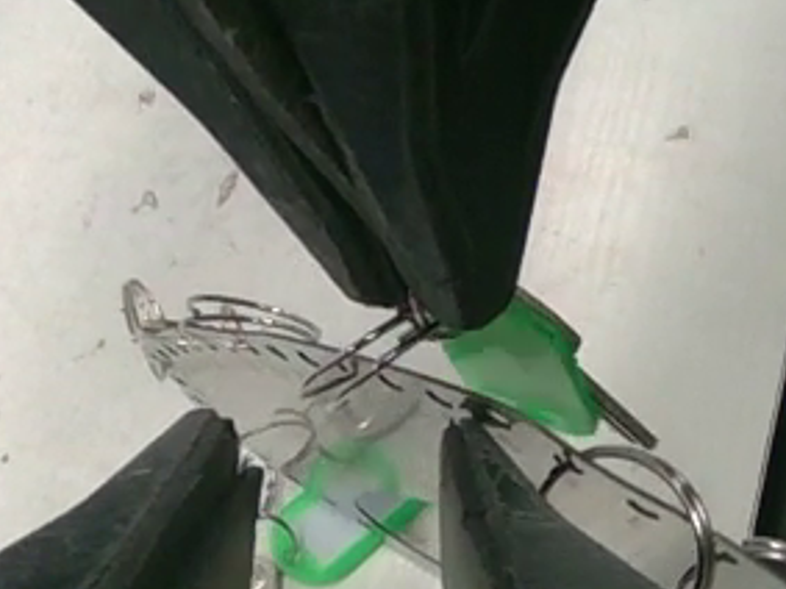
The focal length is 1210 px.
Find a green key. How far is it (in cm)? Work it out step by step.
Pixel: (512, 373)
Endpoints: (502, 402), (572, 331)
Span in pixels = √((572 - 502)² + (402 - 331)²) = 100 px
Real span ≈ 1.4 cm
Depth = focal length · real span / span in pixels = 1210 · 1.4 / 100 = 16.9 cm
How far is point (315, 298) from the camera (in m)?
0.32
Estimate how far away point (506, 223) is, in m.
0.13
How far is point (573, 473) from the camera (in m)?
0.17
